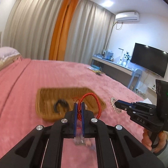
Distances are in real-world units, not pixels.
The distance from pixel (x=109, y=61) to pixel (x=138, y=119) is 183 cm.
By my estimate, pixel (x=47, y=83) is 52 cm from the camera.
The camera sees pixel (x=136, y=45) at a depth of 152 cm.
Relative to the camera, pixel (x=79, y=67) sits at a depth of 121 cm.
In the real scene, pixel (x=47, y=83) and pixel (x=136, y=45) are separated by 210 cm, point to point.
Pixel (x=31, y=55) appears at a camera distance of 155 cm.
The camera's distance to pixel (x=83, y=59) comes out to 229 cm.
